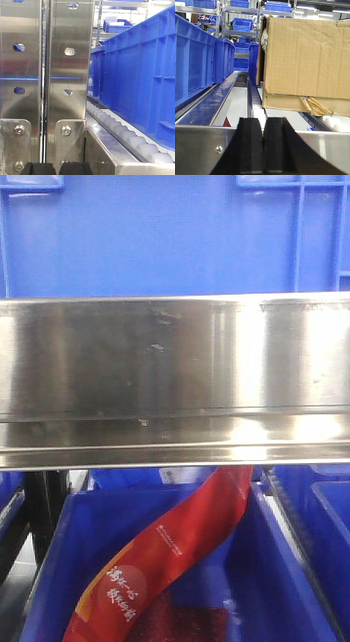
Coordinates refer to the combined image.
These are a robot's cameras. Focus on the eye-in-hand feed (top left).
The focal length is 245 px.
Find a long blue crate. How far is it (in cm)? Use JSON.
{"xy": [163, 74], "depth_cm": 30.3}
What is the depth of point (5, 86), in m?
0.285
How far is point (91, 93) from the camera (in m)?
0.805
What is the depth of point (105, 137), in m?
0.270
